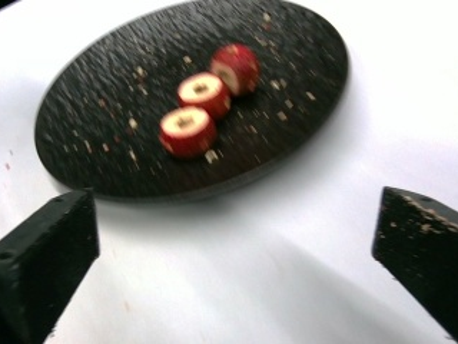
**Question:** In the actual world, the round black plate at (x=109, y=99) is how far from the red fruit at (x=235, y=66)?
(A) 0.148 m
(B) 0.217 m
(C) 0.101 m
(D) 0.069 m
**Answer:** C

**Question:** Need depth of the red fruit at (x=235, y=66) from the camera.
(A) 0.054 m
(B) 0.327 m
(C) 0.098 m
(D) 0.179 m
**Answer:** D

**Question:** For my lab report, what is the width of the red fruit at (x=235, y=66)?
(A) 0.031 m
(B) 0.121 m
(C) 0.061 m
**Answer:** A

